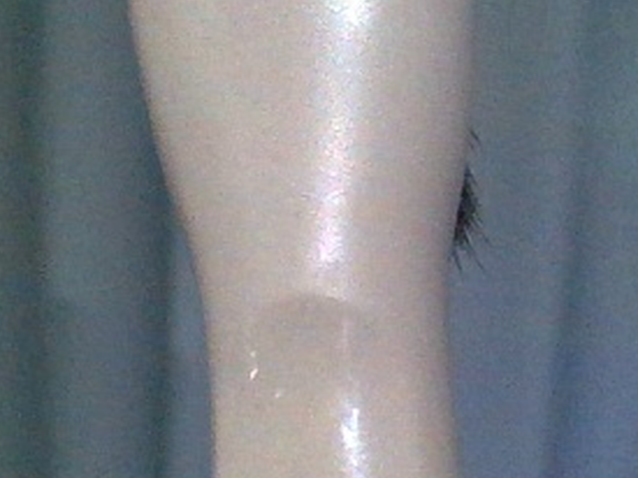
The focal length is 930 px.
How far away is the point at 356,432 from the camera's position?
7.7 cm

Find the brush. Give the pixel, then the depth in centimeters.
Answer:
(312, 163), 8.6 centimeters

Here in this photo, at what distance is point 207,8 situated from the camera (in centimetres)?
9.3

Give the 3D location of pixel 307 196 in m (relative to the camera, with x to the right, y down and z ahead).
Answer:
(-0.001, -0.004, 0.085)

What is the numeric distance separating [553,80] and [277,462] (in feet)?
1.926

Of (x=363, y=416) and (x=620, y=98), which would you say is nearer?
(x=363, y=416)

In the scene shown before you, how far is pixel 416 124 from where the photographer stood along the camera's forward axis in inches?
3.55

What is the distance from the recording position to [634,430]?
62.9cm

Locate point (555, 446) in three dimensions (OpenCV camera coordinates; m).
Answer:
(0.164, 0.145, 0.647)

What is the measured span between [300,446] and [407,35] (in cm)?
4.1

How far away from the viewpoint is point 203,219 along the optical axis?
3.54 inches

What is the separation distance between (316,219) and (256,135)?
10 millimetres

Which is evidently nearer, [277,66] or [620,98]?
[277,66]

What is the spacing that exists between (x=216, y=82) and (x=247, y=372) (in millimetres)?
29

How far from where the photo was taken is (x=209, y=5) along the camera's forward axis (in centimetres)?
9.4

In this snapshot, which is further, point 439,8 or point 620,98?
point 620,98

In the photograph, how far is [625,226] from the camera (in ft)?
2.026

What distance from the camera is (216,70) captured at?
0.092 meters
